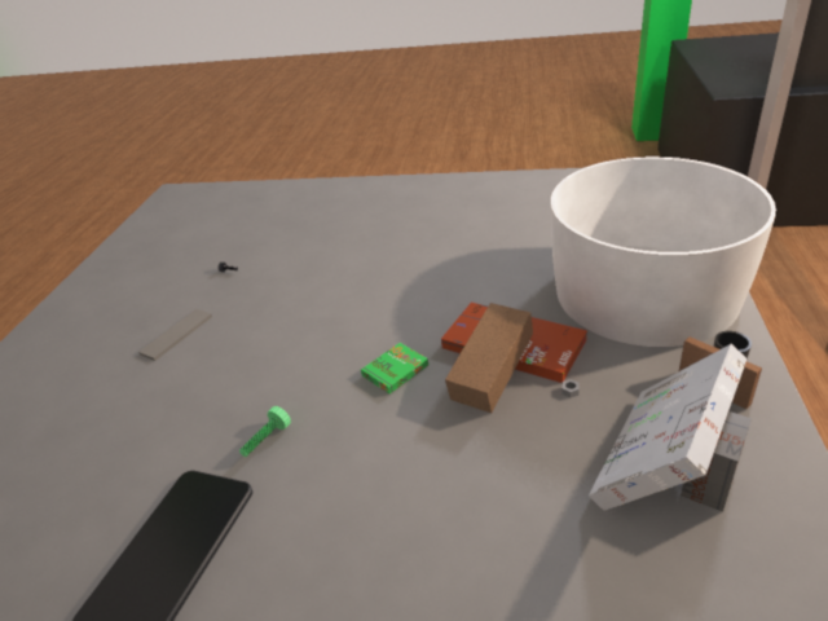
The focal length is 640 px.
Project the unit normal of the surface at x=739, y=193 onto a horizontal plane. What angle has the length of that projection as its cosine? Around 2°.
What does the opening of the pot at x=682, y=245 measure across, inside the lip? Around 219 millimetres.
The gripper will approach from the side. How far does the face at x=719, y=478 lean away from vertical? Around 0°.
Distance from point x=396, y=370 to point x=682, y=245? Around 410 millimetres.
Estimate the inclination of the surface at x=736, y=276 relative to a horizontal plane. Around 86°.
